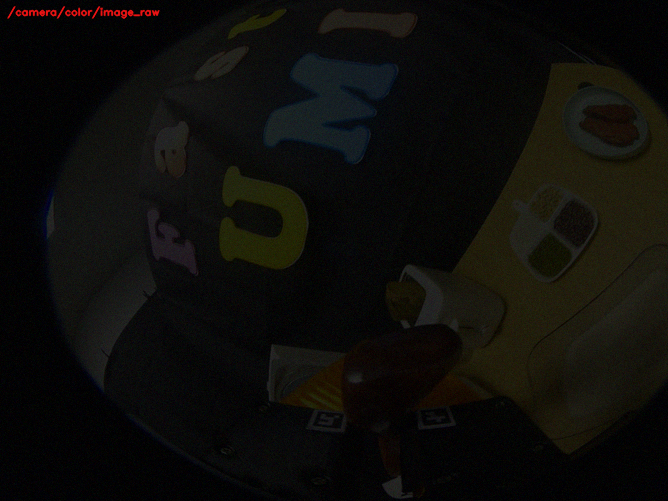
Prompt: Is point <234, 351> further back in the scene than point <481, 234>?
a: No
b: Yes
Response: b

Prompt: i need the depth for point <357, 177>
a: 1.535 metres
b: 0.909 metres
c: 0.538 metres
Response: c

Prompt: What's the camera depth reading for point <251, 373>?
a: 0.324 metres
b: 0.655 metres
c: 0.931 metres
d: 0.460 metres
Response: c

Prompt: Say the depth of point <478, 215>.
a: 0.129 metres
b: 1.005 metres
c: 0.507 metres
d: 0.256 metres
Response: c

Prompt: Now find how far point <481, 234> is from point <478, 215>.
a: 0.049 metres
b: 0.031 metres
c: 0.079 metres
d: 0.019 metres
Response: c

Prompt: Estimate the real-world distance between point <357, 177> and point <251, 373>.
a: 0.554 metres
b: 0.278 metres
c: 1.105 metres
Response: c

